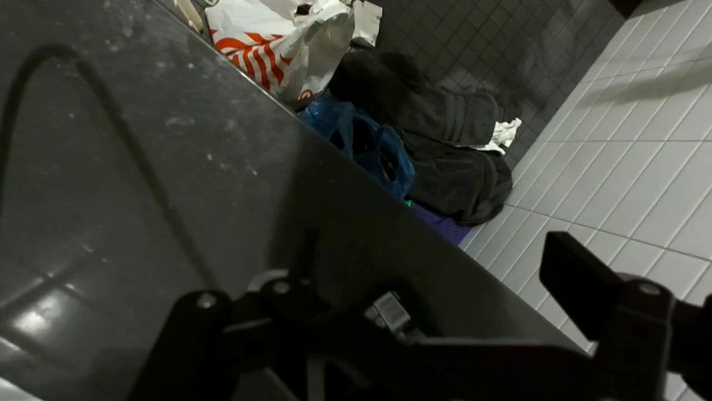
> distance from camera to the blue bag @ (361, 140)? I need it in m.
Approx. 0.946 metres.
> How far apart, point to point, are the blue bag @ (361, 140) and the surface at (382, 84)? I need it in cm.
Approx. 25.6 centimetres.
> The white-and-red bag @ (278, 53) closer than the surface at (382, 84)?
Yes.
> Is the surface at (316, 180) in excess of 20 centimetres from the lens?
Yes.
